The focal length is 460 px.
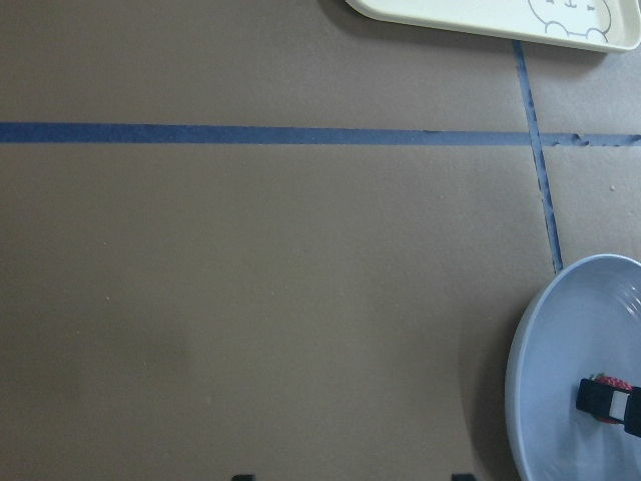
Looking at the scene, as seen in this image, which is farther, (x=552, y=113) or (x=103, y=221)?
(x=552, y=113)

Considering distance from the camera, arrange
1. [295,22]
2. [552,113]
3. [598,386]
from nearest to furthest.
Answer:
[295,22] < [598,386] < [552,113]

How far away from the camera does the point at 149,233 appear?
0.758 feet

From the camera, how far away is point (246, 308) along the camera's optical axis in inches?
9.68

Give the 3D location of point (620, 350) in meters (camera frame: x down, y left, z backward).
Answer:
(0.081, -0.226, -0.349)

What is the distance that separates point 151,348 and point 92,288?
0.130 feet

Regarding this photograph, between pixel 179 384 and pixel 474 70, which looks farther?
pixel 474 70

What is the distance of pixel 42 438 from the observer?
0.662ft

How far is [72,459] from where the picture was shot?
0.205 metres

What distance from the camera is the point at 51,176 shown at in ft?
0.711

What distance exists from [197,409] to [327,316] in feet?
0.273

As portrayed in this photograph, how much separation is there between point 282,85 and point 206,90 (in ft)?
0.148

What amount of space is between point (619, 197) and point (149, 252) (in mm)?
366

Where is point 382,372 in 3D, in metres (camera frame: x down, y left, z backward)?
(0.076, -0.036, -0.273)

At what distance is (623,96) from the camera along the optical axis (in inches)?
15.82

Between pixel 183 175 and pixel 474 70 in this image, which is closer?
pixel 183 175

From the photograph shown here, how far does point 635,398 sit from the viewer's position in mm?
299

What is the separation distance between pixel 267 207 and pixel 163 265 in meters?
0.063

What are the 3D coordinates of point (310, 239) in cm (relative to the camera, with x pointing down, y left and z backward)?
(-0.1, 0.5, -26.6)

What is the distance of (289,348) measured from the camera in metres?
0.253

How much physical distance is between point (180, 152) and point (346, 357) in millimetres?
144

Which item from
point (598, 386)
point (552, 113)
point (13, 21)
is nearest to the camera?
point (13, 21)

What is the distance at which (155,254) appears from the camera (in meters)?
0.231
